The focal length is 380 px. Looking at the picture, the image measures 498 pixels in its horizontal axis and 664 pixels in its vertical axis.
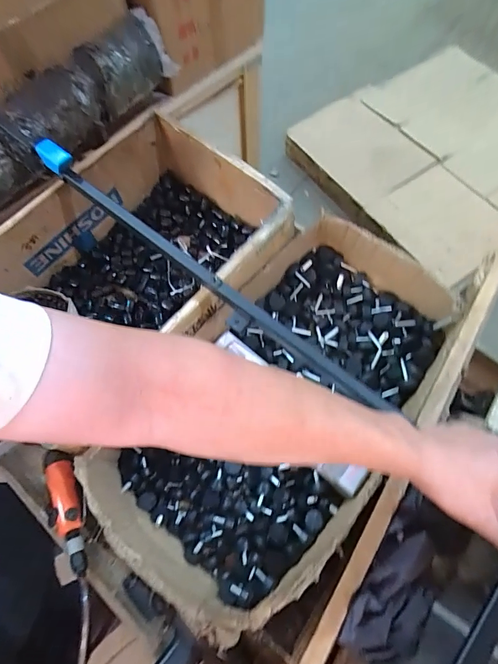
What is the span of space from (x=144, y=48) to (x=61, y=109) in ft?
0.829

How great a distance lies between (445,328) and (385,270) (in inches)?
5.56

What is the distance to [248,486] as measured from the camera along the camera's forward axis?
1.983ft

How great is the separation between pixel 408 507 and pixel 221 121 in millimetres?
1270

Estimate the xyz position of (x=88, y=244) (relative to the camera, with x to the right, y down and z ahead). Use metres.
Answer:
(-0.328, -0.178, 0.784)

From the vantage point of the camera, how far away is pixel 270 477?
1.917 feet

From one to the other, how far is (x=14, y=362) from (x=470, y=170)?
1.814m

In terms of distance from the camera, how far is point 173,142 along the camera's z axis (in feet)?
2.439

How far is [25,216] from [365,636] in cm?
75.2

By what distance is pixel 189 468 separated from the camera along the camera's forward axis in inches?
24.46

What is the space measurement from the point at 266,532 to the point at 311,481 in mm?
101

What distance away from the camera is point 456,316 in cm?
59.9

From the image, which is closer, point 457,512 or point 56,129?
point 457,512

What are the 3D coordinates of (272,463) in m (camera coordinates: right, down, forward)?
(0.021, 0.119, 0.349)

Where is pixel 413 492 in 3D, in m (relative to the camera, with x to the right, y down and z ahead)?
(0.196, 0.191, 0.458)

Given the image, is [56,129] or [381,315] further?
[56,129]

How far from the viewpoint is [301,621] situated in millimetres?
576

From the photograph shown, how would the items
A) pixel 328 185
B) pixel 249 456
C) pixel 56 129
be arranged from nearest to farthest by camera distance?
pixel 249 456
pixel 56 129
pixel 328 185

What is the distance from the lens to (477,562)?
41.7 centimetres

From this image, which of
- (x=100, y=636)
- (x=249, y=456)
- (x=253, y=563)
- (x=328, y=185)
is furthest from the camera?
(x=328, y=185)

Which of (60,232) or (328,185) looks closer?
(60,232)

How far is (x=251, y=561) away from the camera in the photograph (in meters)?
0.544

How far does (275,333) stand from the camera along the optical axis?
1.664ft
